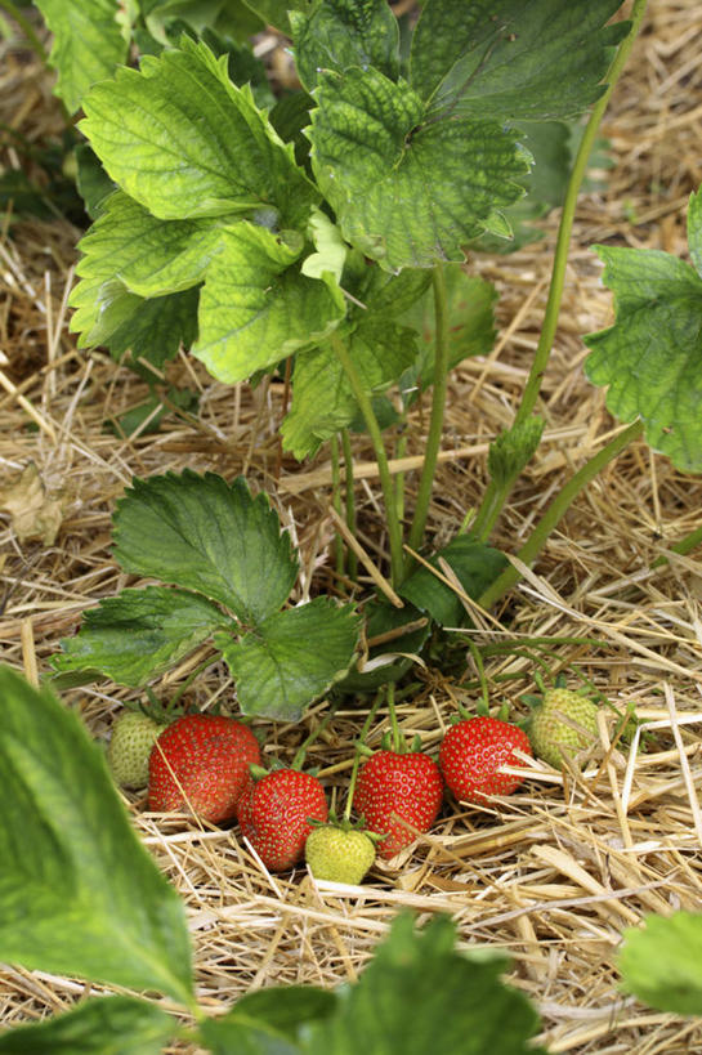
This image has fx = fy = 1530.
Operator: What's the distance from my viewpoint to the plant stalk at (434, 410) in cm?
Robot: 47.8 cm
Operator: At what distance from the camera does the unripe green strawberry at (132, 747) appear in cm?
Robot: 47.9 cm
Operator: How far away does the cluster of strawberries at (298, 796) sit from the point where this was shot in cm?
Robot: 44.7 cm
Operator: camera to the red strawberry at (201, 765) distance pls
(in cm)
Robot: 45.9 cm
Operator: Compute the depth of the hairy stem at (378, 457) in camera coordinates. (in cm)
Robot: 47.3 cm
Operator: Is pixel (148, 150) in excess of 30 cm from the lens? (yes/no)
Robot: yes
